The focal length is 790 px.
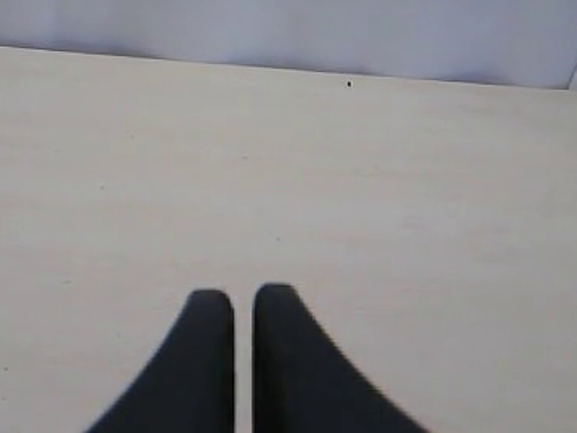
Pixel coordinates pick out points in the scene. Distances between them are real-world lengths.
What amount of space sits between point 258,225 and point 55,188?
0.135m

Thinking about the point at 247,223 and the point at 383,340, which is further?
the point at 247,223

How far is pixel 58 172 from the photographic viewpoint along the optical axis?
1.701ft

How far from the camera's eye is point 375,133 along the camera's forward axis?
62.2 centimetres

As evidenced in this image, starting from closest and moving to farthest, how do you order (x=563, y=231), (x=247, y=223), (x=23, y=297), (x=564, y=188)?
(x=23, y=297) < (x=247, y=223) < (x=563, y=231) < (x=564, y=188)

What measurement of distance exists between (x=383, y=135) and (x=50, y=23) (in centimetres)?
30.8

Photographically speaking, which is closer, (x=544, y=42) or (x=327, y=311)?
(x=327, y=311)

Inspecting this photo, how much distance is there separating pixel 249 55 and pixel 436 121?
17.4cm

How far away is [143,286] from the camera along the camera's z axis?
0.436 metres

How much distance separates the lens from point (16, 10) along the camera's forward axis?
0.666m

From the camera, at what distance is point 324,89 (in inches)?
26.73

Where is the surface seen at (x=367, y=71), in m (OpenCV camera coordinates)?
(0.071, -0.131, 0.716)

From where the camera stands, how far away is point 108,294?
426 millimetres

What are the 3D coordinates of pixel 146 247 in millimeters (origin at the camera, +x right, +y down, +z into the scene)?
(-84, 19, 465)

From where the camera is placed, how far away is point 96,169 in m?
0.528

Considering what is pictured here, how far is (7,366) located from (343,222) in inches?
9.04

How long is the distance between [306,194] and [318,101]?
5.76 inches

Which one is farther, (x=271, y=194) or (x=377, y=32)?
(x=377, y=32)

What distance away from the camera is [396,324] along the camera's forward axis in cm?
44.0

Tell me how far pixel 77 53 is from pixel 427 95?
31.1 cm

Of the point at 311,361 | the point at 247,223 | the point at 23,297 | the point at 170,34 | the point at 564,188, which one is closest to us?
the point at 311,361

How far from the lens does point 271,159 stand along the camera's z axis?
56.7 cm

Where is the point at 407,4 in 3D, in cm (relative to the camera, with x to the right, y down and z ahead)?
(10.2, -18.2, 68.0)
